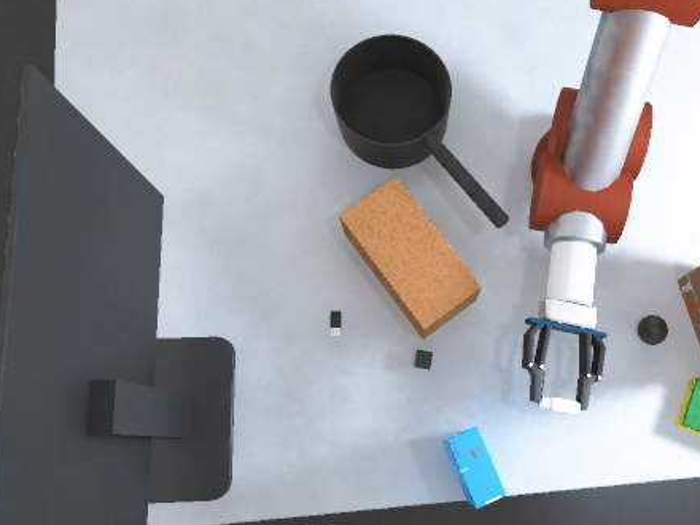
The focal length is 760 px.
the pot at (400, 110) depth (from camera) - 1.156 m
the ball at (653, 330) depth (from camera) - 1.006 m
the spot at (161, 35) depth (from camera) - 1.220 m
